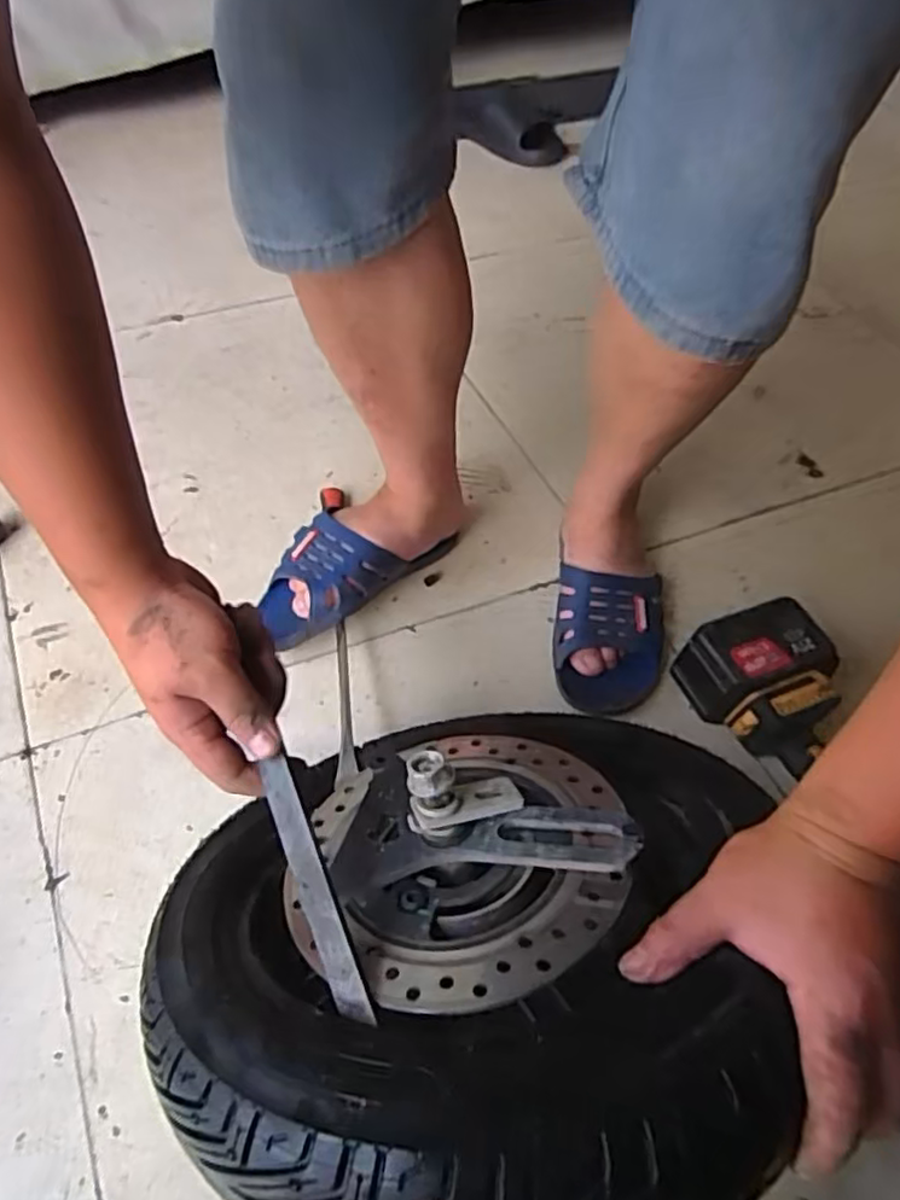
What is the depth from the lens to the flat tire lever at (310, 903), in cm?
37.7
